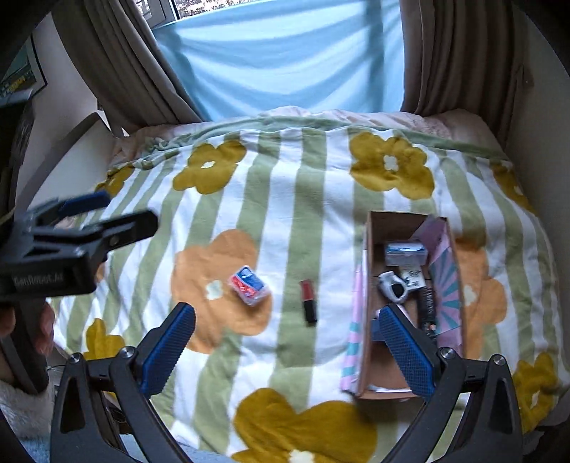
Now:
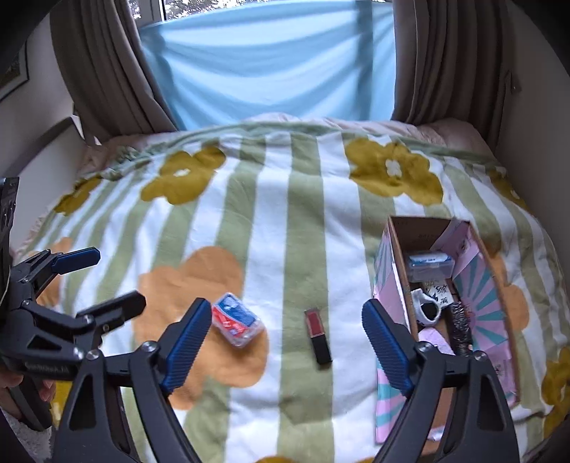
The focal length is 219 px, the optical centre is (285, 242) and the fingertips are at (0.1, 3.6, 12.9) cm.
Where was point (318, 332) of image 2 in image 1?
[308, 298]
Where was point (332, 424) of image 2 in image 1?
[312, 370]
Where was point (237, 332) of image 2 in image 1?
[250, 295]
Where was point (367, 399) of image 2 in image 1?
[341, 354]
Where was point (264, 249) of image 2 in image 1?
[274, 232]
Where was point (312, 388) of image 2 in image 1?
[301, 340]
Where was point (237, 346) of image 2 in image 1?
[249, 305]
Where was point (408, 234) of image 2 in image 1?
[387, 226]
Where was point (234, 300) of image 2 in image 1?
[249, 271]
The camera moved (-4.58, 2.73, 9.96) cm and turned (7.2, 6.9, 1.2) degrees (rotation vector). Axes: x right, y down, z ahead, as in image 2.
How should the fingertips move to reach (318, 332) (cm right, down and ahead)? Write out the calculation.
Match in image 1: (308, 298)
Lens distortion: small
Corrected for the turn = (308, 298) rotated by (-7.2, -6.9, -1.2) degrees = (283, 328)
Shift in x = 283 - 318 = -35 px
Pixels from centre = 283 - 285 = -2 px
Depth = (focal length * move right - pixels from centre * move ahead) / shift = (219 * (-4.58) - (-2) * 9.96) / (-35) = (-1003.02 - (-19.92)) / (-35) = -983.1 / (-35) = 28.1 cm
Right of the camera ~ 4.5 cm
Down from the camera ~ 12.4 cm
From the fingertips = (right, down, depth) - fingertips = (4.5, 12.4, 28.1) - (0.1, 3.6, 12.9) = (4.4, 8.8, 15.2) cm
Would closing now pinch that exact spot? no
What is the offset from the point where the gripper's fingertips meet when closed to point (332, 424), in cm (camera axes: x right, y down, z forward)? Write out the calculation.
Match in image 1: (312, 370)
Lens distortion: too large to triangulate
Estimated depth ~ 19.8 cm
Right of the camera ~ 5.8 cm
Down from the camera ~ 22.8 cm
From the fingertips = (right, down, depth) - fingertips = (5.8, 22.8, 19.8) - (0.1, 3.6, 12.9) = (5.7, 19.2, 6.9) cm
Would closing now pinch that exact spot? no
